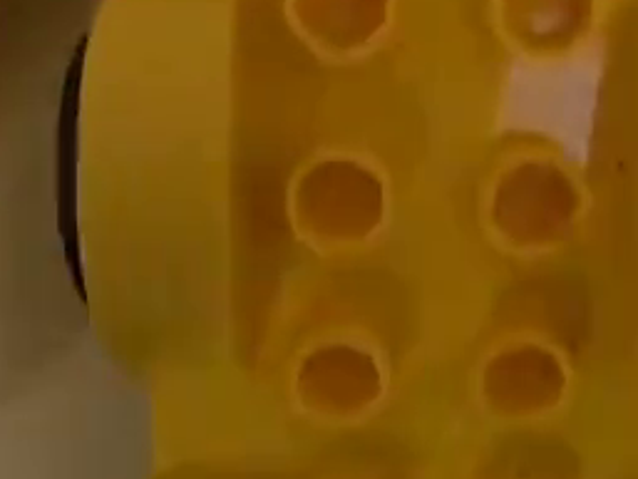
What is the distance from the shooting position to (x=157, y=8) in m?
0.07

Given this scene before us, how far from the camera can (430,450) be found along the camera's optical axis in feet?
0.29

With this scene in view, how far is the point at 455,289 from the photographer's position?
0.08 metres

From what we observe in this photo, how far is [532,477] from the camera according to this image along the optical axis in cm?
8.8

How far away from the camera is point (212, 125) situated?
74 millimetres

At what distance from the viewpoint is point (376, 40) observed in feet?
0.24

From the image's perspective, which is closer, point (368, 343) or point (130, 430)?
point (368, 343)

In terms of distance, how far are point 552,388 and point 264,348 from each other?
0.03 m

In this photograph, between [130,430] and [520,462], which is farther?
[130,430]

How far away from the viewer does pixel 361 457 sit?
87 mm

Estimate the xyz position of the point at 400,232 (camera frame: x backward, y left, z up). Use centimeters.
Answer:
(-8.1, -0.7, 0.1)

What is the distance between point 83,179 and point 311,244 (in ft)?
0.06

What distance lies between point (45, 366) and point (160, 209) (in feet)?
0.13

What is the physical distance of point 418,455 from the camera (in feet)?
0.29

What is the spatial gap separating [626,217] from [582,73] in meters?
0.01

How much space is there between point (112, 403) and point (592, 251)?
0.187 ft

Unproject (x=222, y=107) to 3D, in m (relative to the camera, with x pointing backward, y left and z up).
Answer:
(-0.074, 0.007, 0.010)

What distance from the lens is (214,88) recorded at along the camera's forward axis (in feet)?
0.24

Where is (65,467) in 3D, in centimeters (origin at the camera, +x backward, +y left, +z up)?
(-11.3, 2.9, -2.6)
